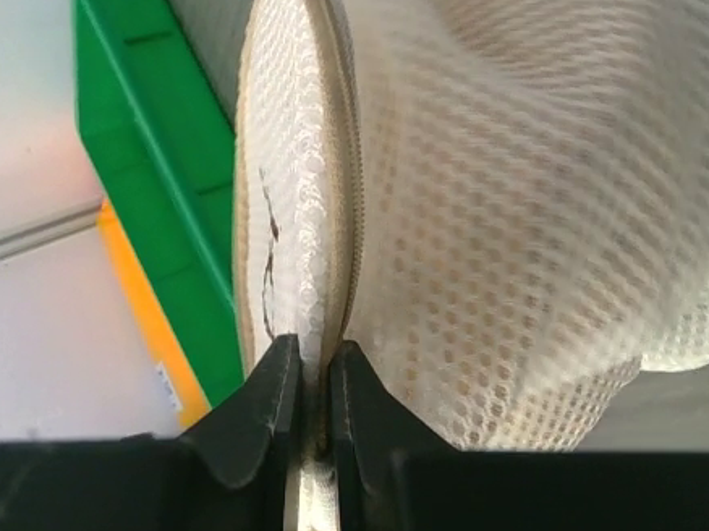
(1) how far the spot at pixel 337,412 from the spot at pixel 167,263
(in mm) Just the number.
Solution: 561
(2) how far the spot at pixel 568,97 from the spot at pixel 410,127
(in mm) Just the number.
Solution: 40
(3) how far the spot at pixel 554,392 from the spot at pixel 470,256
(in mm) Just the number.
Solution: 45
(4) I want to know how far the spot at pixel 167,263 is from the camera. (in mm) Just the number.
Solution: 633
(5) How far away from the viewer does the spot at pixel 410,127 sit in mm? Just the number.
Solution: 152
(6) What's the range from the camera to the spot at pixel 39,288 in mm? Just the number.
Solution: 838
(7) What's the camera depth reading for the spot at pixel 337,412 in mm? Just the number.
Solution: 104
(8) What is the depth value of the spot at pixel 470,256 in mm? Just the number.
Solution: 155
